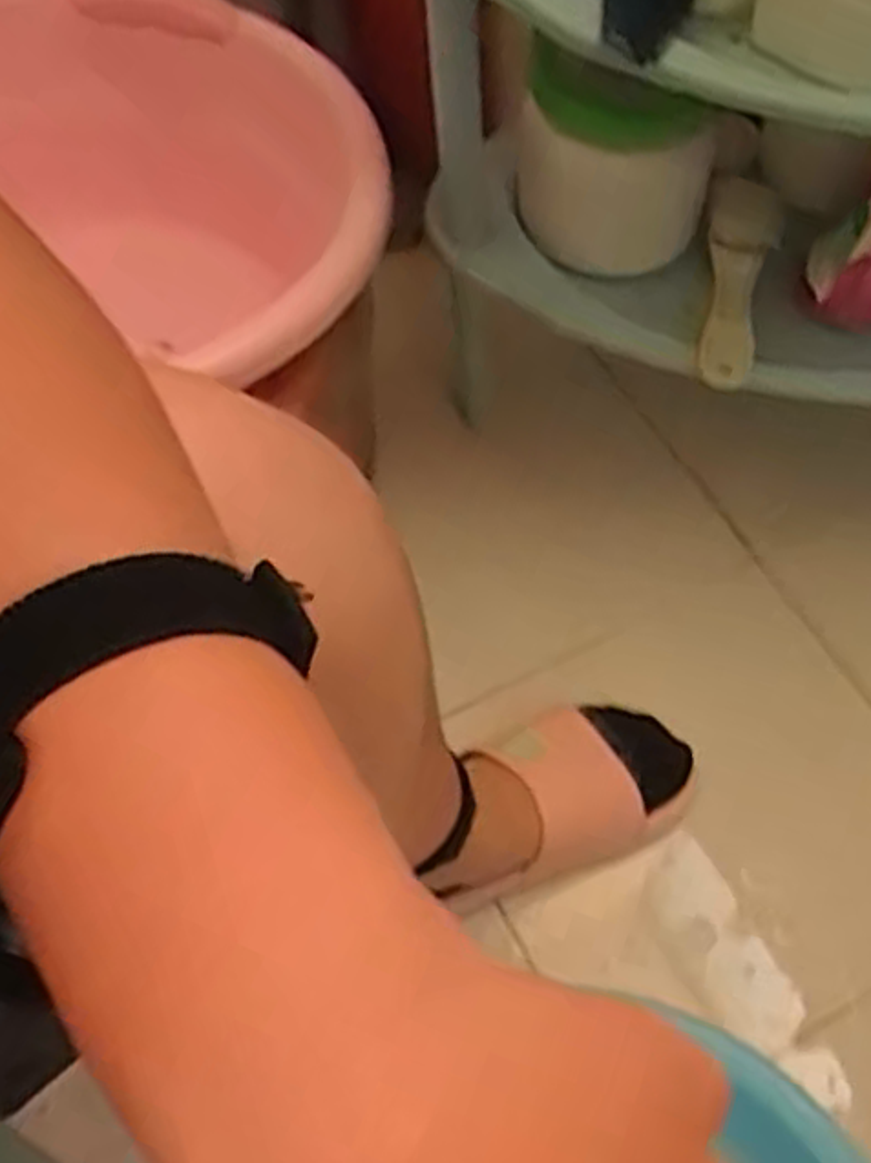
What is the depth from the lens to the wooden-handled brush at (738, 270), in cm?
73.1
